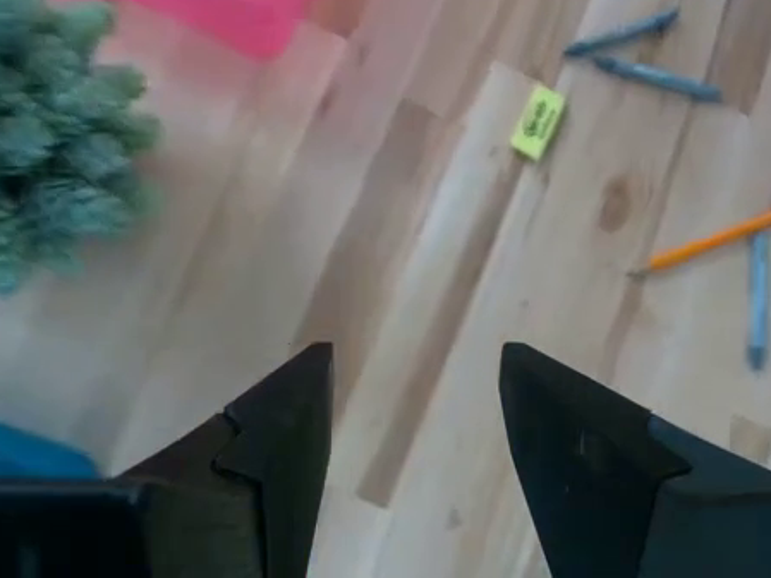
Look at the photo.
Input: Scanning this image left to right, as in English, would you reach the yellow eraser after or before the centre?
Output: After.
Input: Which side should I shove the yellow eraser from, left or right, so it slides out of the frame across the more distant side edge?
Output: Right.
